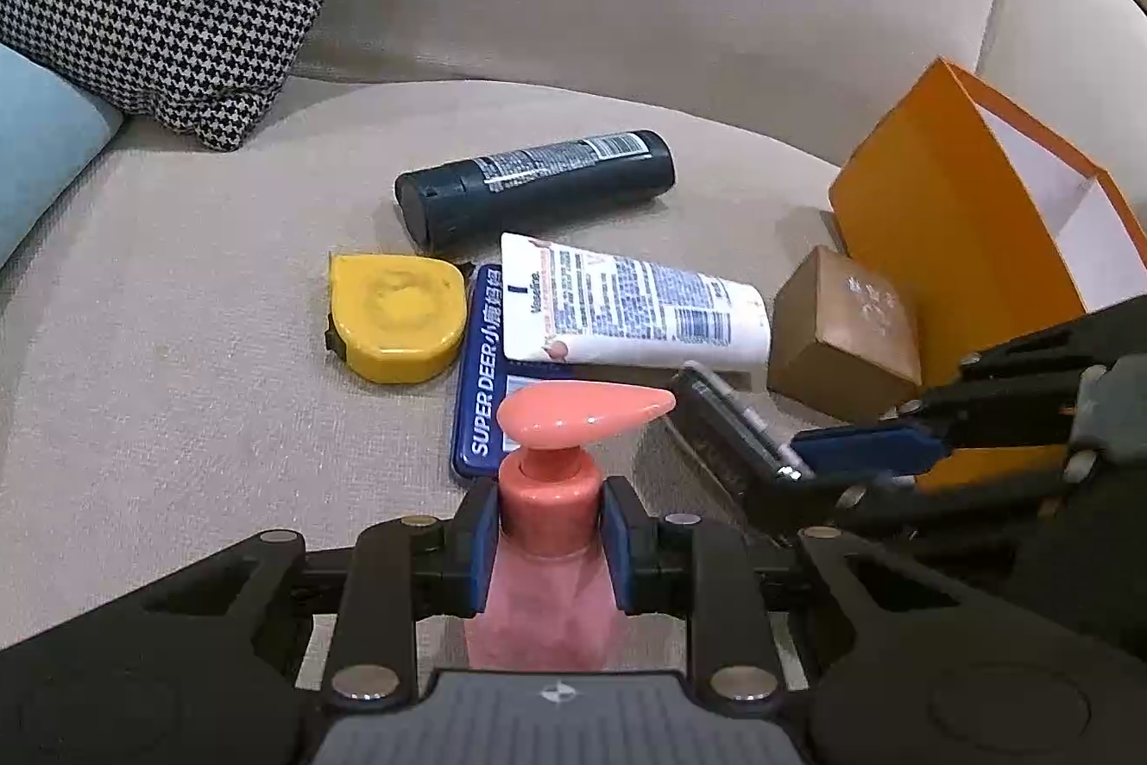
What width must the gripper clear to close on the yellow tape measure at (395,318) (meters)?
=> 0.050 m
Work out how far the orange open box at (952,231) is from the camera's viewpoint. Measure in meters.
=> 0.252 m
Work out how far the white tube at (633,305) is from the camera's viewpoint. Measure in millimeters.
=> 240 mm
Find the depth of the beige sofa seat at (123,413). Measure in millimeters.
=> 191 mm
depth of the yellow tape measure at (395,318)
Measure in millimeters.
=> 222 mm
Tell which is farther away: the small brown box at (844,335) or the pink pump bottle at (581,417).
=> The small brown box
